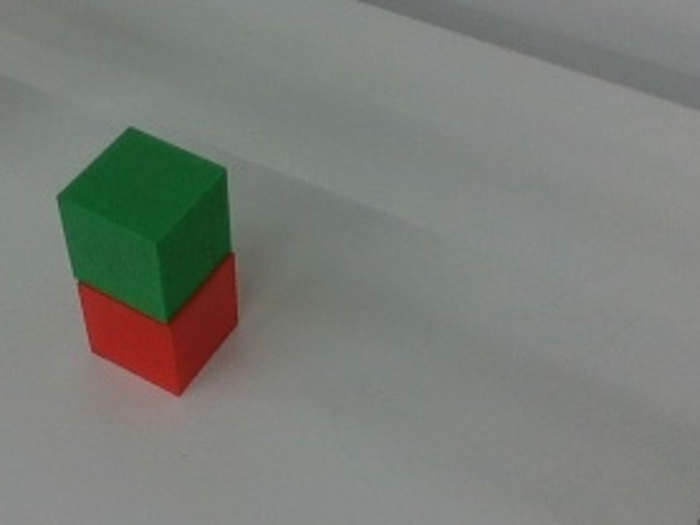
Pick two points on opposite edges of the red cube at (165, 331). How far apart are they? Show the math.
Real size ≈ 6.7 cm
Edges: (91, 347), (238, 317)
Size in the image = √((238 − 91)² + (347 − 317)²) = 150 px
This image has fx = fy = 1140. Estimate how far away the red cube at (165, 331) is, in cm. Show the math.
Distance from the camera = focal length × real size ÷ size in the image = 1140 × 6.7 ÷ 150 = 50.9 cm
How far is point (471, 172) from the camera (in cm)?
60.5
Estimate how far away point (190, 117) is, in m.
0.64
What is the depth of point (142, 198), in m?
0.45
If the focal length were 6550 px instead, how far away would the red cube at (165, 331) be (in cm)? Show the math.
Distance from the camera = focal length × real size ÷ size in the image = 6550 × 6.7 ÷ 150 = 292.6 cm
